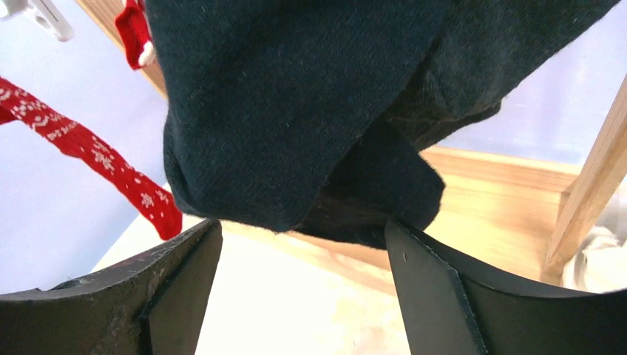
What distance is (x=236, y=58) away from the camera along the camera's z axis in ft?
0.284

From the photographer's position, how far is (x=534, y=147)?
1.647 ft

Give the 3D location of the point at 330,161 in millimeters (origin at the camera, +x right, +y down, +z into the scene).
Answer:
(5, -6, 102)

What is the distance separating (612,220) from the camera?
1.170 feet

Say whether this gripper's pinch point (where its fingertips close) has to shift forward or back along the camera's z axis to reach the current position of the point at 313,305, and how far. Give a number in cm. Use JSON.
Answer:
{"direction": "forward", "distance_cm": 32.5}

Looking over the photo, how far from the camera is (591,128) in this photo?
439 millimetres

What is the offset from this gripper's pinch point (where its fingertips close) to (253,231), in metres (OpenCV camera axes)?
(-0.101, 0.069, 0.405)

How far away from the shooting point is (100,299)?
0.205 ft

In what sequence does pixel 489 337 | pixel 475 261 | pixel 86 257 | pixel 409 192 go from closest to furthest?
1. pixel 489 337
2. pixel 475 261
3. pixel 409 192
4. pixel 86 257

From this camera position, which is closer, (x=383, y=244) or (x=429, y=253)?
(x=429, y=253)

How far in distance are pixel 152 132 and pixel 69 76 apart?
7.89 inches

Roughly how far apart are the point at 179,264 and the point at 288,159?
1.88 inches

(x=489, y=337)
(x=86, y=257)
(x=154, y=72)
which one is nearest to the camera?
(x=489, y=337)

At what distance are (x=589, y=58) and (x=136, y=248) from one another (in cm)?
82.1

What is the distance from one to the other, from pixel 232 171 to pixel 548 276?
448 mm

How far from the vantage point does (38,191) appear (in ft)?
2.027

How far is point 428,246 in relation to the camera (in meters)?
0.104

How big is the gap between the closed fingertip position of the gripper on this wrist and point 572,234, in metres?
0.309

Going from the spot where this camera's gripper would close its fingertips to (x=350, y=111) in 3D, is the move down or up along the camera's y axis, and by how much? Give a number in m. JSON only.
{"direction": "up", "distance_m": 0.042}

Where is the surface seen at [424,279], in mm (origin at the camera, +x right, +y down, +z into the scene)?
(36, 32, 103)

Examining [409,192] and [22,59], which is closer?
[409,192]

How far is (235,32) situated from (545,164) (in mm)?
486

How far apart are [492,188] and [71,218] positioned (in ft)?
2.668

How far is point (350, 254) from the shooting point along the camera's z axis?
1.636 ft

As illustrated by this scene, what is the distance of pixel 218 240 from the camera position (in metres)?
0.144

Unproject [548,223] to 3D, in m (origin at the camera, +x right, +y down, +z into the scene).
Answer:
(0.319, 0.060, 0.429)

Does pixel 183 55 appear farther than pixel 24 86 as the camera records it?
No
